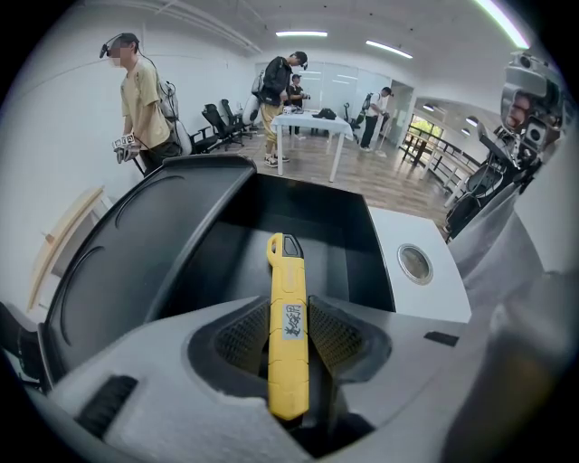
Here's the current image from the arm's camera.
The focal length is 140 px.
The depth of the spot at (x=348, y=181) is 1.78 metres.
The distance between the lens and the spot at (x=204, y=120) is 2.18 metres.
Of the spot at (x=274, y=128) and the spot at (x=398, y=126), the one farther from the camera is the spot at (x=398, y=126).
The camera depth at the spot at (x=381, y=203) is 1.48 metres.
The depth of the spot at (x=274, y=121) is 1.25 metres.
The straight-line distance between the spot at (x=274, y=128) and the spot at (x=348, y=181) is 1.19 metres.
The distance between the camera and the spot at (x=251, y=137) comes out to 3.19 metres.
